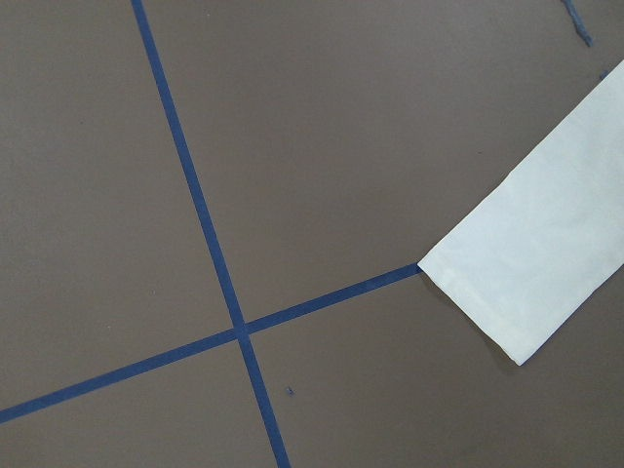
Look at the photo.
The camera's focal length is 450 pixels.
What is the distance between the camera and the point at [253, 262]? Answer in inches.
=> 15.7 inches from the camera.
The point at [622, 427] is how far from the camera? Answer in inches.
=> That's 14.8 inches.
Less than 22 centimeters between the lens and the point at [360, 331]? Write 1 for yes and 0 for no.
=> 0
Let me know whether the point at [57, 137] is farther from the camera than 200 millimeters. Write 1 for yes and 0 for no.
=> 1
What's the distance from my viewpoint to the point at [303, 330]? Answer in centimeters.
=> Approximately 38.9 centimeters.
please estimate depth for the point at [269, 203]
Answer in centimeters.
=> About 40.8 centimeters.
